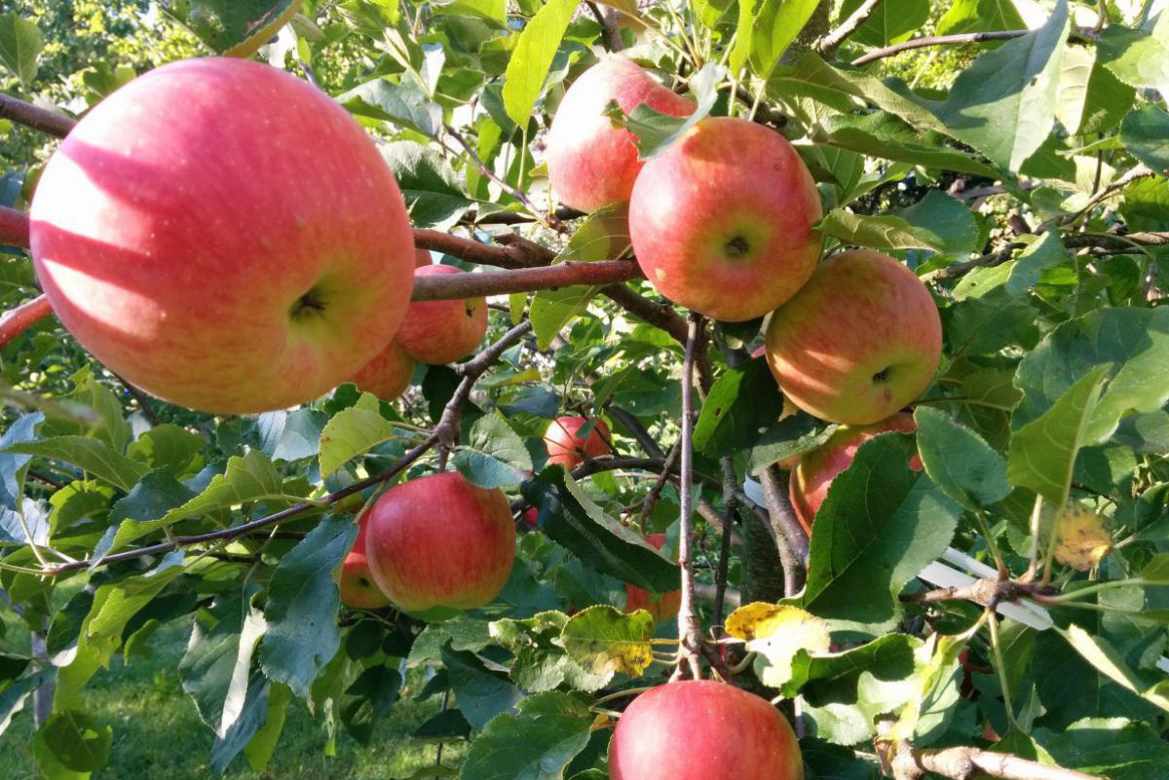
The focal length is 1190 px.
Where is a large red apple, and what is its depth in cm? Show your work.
Pixel: (223, 236)
Endpoints: (45, 169), (405, 306)
Size in the image = √((405 − 45)² + (306 − 169)²) = 385 px
True size ≈ 9.0 cm
Depth = focal length × true size ÷ size in the image = 1190 × 9.0 ÷ 385 = 27.8 cm
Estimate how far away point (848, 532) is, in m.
0.359
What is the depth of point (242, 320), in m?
0.279
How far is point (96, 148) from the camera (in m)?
0.275
